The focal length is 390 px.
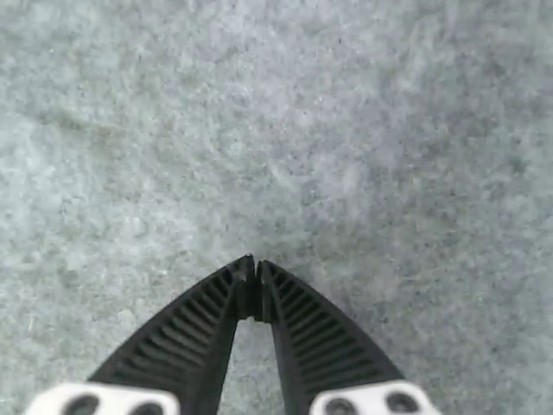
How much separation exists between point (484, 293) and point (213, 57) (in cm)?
12.3

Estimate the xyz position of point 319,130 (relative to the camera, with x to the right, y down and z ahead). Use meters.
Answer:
(0.012, -0.027, 0.135)

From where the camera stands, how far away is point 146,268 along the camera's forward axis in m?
0.13

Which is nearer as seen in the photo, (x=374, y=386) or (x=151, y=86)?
(x=374, y=386)

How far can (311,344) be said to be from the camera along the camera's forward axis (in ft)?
0.30

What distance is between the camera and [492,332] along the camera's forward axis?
5.11 inches

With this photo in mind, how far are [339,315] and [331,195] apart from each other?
0.04 m

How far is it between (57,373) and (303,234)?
0.312 ft

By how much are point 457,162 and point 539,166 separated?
27mm

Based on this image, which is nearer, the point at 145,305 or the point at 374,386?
the point at 374,386

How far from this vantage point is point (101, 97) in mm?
137

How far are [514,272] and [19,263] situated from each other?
16.7 centimetres

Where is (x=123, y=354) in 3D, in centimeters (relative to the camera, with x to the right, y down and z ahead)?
(-3.5, 3.2, 8.6)

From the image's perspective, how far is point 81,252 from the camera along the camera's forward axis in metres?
0.13

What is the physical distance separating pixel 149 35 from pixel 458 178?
11.8cm

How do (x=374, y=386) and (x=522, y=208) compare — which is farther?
(x=522, y=208)

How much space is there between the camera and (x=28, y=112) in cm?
13.7

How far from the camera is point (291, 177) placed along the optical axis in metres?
0.13

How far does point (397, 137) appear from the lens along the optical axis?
0.13 m

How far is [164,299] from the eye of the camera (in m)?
0.13

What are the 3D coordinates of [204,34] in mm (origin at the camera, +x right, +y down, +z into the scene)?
(-29, -61, 138)
